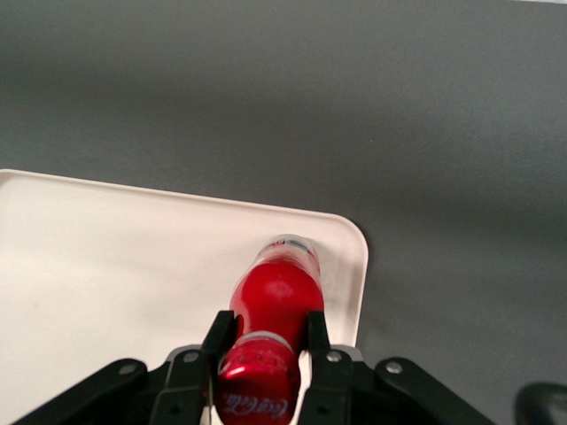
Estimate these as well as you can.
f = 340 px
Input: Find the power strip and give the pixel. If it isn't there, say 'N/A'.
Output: N/A
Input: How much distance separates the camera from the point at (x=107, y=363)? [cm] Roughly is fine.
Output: 30cm from the camera.
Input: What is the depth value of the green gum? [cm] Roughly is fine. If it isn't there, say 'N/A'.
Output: N/A
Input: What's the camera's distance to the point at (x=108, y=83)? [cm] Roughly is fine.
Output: Depth: 32cm.
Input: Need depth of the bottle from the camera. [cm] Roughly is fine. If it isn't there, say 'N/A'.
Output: It's about 15cm away.
